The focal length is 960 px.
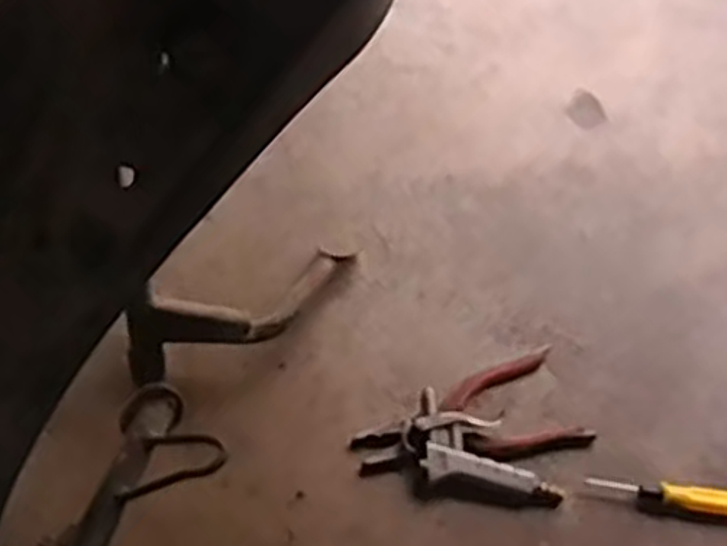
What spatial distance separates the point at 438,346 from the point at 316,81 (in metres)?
0.476

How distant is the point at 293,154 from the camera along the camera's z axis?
967mm

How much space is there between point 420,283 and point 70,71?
549 mm

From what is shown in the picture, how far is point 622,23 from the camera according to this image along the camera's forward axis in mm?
1148

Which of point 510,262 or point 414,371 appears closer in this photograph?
point 414,371

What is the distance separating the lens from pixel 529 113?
1.046 m

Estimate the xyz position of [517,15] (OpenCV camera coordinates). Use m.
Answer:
(0.167, -0.283, 1.126)

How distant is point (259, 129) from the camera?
0.408m

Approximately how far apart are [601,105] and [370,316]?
1.254 feet

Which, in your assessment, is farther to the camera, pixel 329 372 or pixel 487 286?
pixel 487 286

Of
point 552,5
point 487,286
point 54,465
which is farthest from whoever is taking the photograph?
point 552,5

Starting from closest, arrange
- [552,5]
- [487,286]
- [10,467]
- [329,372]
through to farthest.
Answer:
[10,467]
[329,372]
[487,286]
[552,5]

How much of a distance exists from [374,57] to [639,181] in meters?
0.297

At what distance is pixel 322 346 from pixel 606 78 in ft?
1.552

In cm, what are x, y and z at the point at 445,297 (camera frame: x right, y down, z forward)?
(7.3, 2.3, 89.3)

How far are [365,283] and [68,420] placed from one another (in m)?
0.294

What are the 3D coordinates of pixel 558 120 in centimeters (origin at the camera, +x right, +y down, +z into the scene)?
(19.8, -15.4, 104.3)

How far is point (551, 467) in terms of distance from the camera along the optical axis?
80.1 centimetres

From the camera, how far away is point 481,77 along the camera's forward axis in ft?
3.529

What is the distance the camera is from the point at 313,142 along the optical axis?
0.979 m

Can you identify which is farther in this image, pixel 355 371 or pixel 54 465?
pixel 355 371

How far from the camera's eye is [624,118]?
1064mm

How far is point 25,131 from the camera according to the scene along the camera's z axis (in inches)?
14.93
